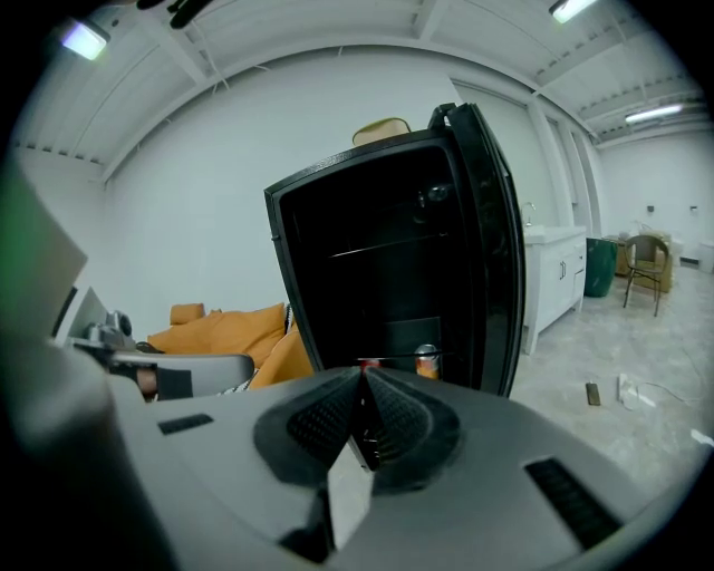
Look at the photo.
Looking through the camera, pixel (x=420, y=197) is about 0.273 meters away.
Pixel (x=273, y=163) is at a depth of 0.858 meters.
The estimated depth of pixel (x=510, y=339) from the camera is 0.183 meters.
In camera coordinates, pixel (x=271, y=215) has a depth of 0.296 meters.
